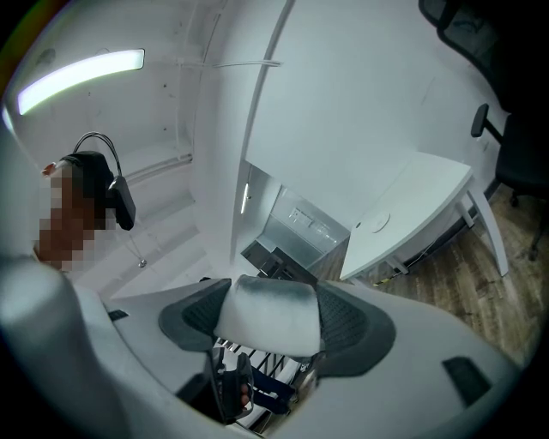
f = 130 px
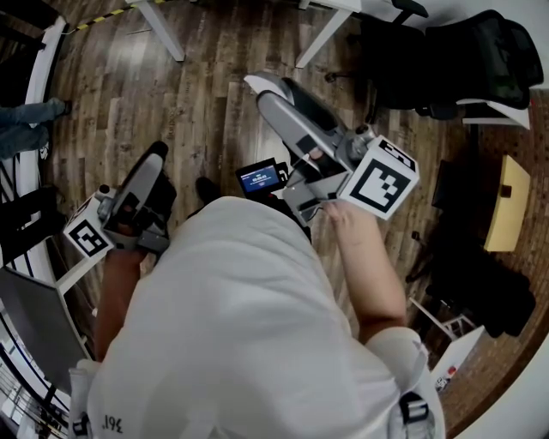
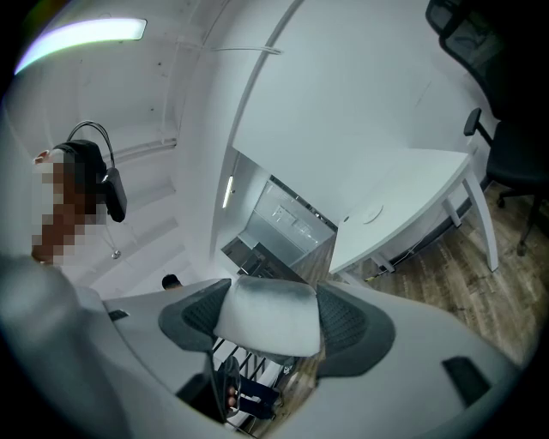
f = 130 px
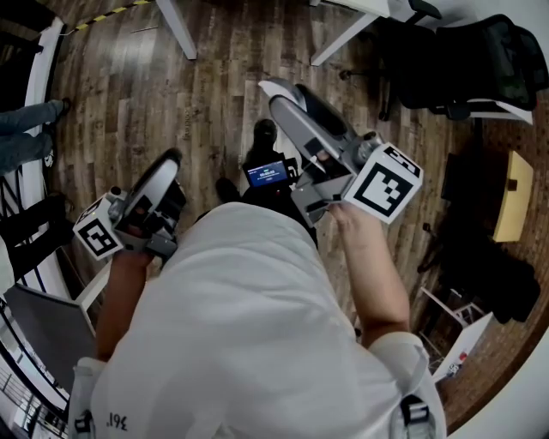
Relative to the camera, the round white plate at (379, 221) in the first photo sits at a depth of 0.66 m.
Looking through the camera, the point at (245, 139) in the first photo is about 1.23 m away.
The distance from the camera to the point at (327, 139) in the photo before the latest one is 0.83 m.
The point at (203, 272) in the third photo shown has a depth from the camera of 4.04 m.
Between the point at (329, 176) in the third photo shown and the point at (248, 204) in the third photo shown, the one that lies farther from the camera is the point at (248, 204) in the third photo shown.
